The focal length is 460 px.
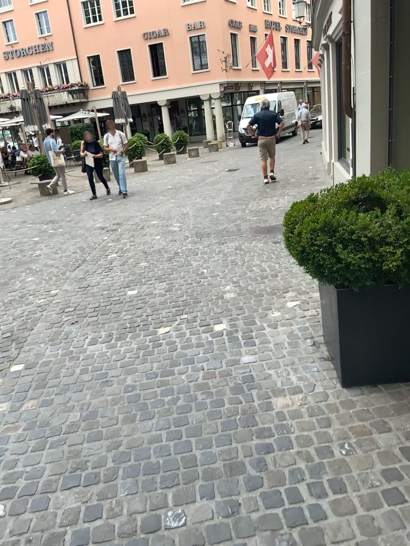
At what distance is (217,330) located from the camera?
3574 millimetres

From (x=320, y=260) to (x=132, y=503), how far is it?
1.47 meters

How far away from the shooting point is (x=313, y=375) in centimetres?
278

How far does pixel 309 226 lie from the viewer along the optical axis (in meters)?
2.39

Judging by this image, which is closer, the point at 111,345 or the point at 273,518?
the point at 273,518

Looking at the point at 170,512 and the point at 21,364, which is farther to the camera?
the point at 21,364

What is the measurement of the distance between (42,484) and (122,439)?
1.41 ft

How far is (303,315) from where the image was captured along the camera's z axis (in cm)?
362

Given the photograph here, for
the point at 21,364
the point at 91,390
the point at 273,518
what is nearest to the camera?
the point at 273,518

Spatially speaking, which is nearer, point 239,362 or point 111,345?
point 239,362

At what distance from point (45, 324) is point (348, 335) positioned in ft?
9.24

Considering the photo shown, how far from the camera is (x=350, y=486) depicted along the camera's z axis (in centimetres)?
192

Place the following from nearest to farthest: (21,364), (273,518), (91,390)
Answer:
(273,518) < (91,390) < (21,364)

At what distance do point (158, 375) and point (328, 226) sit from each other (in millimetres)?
1495

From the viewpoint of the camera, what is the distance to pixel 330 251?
235 cm

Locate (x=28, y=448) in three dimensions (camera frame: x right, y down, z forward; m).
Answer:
(-0.95, 0.98, 2.46)

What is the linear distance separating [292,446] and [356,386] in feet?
1.91

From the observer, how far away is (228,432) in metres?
2.37

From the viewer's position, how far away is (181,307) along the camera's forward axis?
4.12 m

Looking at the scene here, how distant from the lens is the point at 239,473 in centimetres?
208

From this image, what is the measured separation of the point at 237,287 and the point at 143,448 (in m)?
2.26

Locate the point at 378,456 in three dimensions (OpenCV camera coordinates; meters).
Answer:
(0.79, 0.86, 2.06)

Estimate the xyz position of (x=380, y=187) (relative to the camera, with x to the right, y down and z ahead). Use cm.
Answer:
(95, -43, 246)
